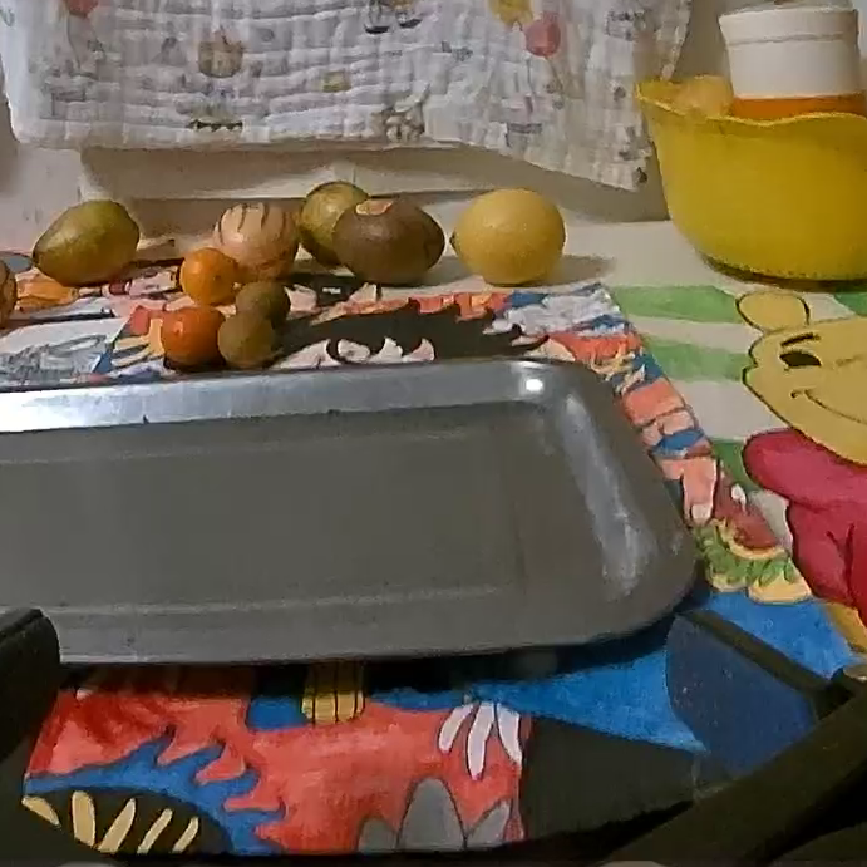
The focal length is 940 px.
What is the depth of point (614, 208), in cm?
63.4
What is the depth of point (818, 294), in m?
0.47
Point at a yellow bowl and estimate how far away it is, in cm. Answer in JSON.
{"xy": [807, 196], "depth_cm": 44.0}
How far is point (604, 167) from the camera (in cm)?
60.4
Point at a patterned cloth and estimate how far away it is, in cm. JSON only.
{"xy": [487, 752], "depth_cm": 19.8}
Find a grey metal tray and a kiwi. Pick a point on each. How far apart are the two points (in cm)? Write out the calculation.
Grey metal tray: pixel (383, 508), depth ≈ 31.1 cm
Kiwi: pixel (389, 242), depth ≈ 53.5 cm
Offset in the image plane ≈ 12.4 cm
Depth offset = 53.5 − 31.1 = 22.4 cm
Total distance = √(offset in the image plane² + depth offset²) = √(12.4² + 22.4²) = 25.6 cm
